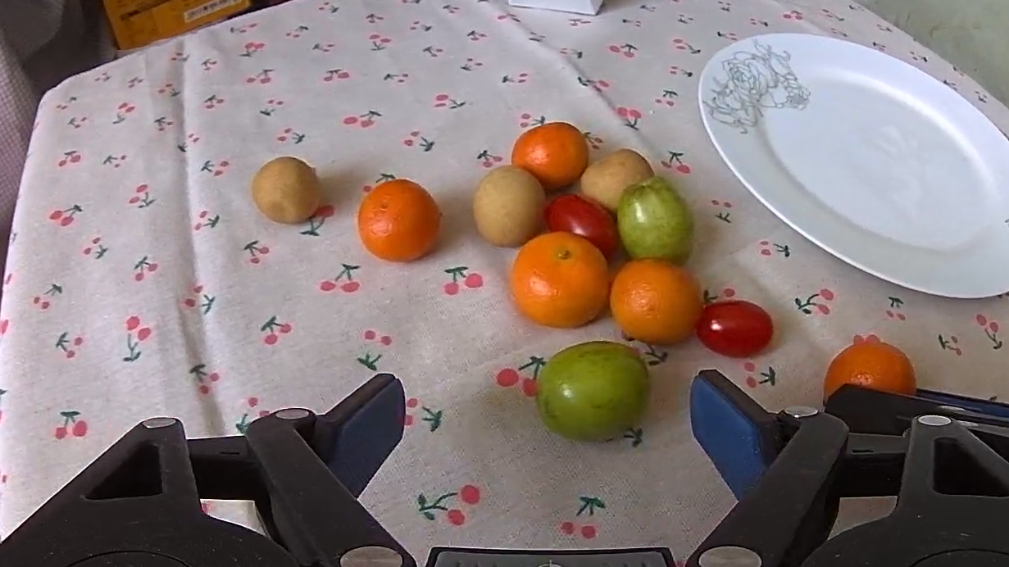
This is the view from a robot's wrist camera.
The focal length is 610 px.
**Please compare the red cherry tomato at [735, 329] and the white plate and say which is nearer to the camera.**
the red cherry tomato

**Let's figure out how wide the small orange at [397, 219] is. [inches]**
1.2 inches

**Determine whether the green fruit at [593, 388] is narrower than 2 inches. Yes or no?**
yes

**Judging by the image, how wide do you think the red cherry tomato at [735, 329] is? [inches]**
0.8 inches

